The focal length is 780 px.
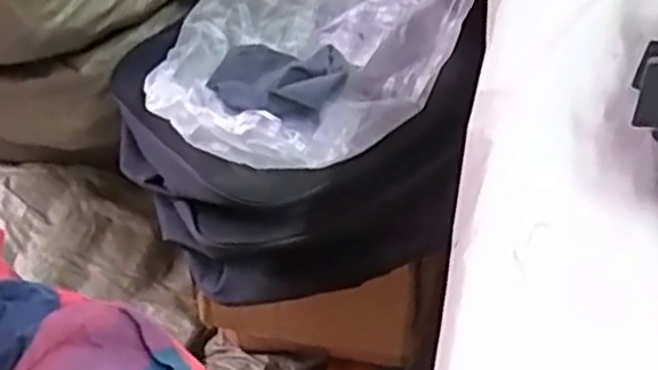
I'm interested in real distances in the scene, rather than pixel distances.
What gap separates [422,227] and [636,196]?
474 millimetres

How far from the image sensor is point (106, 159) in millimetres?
1480

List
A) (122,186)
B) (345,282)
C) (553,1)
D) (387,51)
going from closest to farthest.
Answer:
1. (553,1)
2. (345,282)
3. (387,51)
4. (122,186)

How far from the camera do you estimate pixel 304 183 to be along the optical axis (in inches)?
34.99

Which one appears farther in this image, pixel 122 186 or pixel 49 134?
pixel 122 186

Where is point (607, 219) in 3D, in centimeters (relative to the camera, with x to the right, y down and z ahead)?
(15.7, 2.0, 45.1)

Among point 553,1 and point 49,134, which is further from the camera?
point 49,134

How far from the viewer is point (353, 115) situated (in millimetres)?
908

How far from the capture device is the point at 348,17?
1059 millimetres

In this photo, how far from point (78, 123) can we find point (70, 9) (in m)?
0.259

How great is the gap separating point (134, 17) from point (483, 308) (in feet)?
2.958

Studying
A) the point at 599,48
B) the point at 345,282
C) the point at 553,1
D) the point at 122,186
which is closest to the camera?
the point at 599,48

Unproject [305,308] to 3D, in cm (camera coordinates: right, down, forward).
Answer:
(-3.5, 18.2, 113.1)

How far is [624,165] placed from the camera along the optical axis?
49.1 centimetres

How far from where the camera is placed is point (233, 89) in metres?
1.011

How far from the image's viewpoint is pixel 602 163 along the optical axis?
494 mm

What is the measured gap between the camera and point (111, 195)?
1.482 metres

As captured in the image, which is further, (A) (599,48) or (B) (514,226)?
(A) (599,48)

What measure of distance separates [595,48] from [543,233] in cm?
22.0

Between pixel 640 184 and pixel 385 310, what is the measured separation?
631 millimetres

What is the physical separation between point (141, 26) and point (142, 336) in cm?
98.5

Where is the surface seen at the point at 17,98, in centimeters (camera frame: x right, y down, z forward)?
(-51.7, -14.3, 127.3)

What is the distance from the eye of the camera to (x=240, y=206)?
2.936 feet
